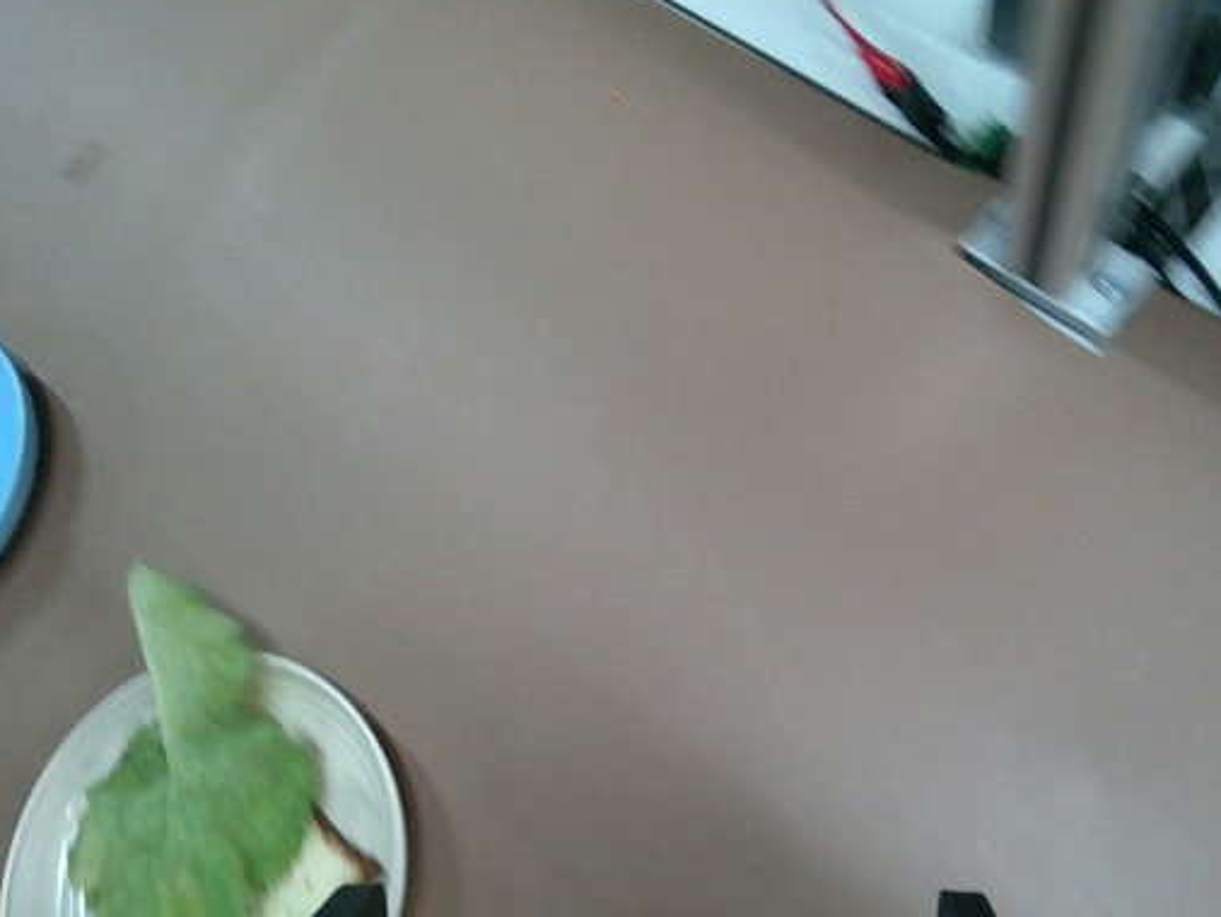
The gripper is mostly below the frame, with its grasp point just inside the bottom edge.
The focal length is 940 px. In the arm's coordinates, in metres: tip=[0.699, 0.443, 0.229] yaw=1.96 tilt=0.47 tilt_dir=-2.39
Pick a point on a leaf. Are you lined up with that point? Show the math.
Leaf: pixel (199, 821)
Where the gripper would land: (803, 893)
Gap right in the picture ≈ -0.266 m
Gap up in the picture ≈ 0.032 m
Picture right, in the arm's axes = (cos(yaw), sin(yaw)) = (cos(1.96), sin(1.96)) = (-0.379, 0.925)
Picture up, in the arm's axes = (-sin(yaw), cos(yaw)) = (-0.925, -0.379)
Move = gap right * picture right + gap up * picture up = -0.266 * (-0.379, 0.925) + 0.032 * (-0.925, -0.379) = (0.071, -0.258) m
Target = tip + move = (0.699, 0.443) + (0.071, -0.258) = (0.770, 0.185) m
Length of the move = sqrt(0.071^2 + (-0.258)^2) = 0.268 m
Lined up (within 0.02 m)? 0.268 >= 0.02, so no
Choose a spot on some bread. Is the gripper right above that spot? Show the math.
Bread: pixel (331, 860)
Where the gripper would land: (803, 893)
Gap right in the picture ≈ -0.202 m
Gap up in the picture ≈ 0.015 m
Picture right, in the arm's axes = (cos(yaw), sin(yaw)) = (cos(1.96), sin(1.96)) = (-0.379, 0.925)
Picture up, in the arm's axes = (-sin(yaw), cos(yaw)) = (-0.925, -0.379)
Move = gap right * picture right + gap up * picture up = -0.202 * (-0.379, 0.925) + 0.015 * (-0.925, -0.379) = (0.063, -0.193) m
Target = tip + move = (0.699, 0.443) + (0.063, -0.193) = (0.762, 0.250) m
Length of the move = sqrt(0.063^2 + (-0.193)^2) = 0.203 m
Lined up (within 0.02 m)? 0.203 >= 0.02, so no
